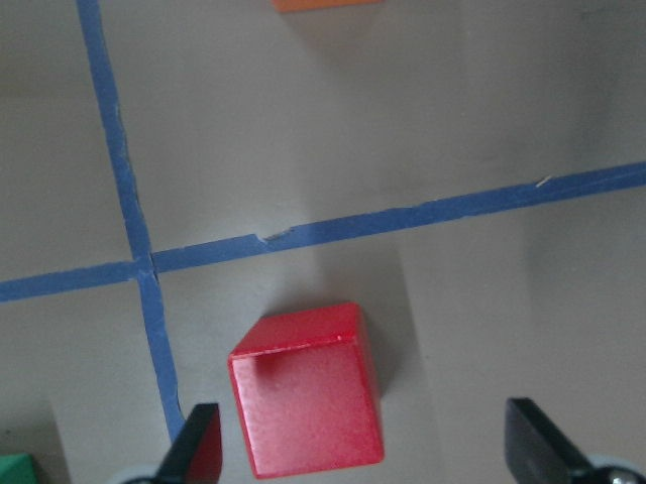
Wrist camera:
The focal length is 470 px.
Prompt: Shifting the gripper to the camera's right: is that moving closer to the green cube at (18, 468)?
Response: No

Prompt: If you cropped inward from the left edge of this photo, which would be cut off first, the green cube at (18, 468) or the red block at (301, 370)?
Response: The green cube

